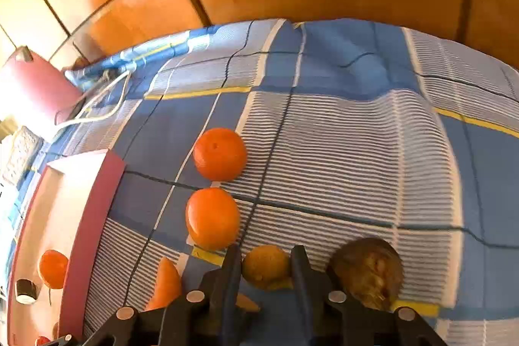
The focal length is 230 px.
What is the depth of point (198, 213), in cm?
13.6
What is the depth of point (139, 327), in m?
0.062
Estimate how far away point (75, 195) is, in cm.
22.1
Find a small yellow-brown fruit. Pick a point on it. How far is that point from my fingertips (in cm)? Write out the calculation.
Where the fingertips would meet: at (267, 253), depth ≈ 12.9 cm
Small yellow-brown fruit: at (264, 266), depth ≈ 11.3 cm
Forward = object depth - fingertip depth = 11.3 - 12.9 = -1.6 cm
Right of the fingertips ≈ -0.1 cm
Down from the fingertips ≈ 0.2 cm
Distance = √(forward² + right² + down²) = √((-1.6)² + (-0.1)² + 0.2²) = 1.6 cm
